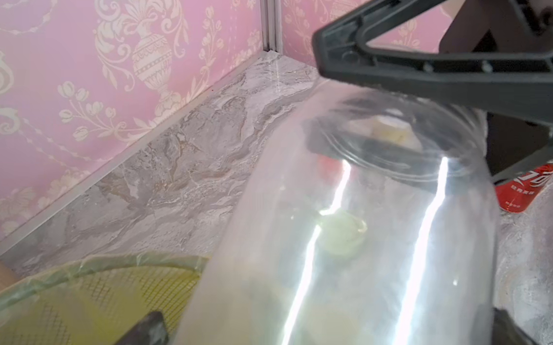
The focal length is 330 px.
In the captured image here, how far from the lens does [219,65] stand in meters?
0.77

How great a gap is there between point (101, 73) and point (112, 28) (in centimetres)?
7.0

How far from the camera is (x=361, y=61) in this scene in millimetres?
92

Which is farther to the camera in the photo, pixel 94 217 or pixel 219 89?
pixel 219 89

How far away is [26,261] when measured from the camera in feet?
1.71

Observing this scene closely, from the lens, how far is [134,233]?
53.4 cm

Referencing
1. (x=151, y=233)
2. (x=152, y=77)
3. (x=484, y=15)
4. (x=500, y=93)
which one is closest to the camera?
(x=500, y=93)

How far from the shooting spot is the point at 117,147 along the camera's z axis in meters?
0.65

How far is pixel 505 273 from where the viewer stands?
0.44 m

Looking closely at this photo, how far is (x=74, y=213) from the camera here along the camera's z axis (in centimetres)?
56.3

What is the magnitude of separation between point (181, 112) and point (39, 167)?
9.57 inches

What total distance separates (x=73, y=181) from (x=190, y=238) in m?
0.24

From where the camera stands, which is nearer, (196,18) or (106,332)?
(106,332)

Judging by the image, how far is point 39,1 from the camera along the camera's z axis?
453 mm

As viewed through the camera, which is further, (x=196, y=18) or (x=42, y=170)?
(x=196, y=18)

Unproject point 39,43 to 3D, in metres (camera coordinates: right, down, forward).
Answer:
(-0.311, -0.164, 0.474)

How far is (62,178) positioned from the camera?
0.59 m

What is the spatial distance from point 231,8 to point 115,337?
25.58 inches

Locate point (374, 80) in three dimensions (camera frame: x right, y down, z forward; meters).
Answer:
(0.028, -0.025, 0.090)

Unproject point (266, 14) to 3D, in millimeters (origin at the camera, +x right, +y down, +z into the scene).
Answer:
(-21, -370, 800)

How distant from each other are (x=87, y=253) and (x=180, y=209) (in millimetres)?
130

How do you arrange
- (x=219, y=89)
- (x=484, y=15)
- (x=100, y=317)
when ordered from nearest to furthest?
(x=484, y=15) < (x=100, y=317) < (x=219, y=89)

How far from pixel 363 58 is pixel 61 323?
21.4 cm
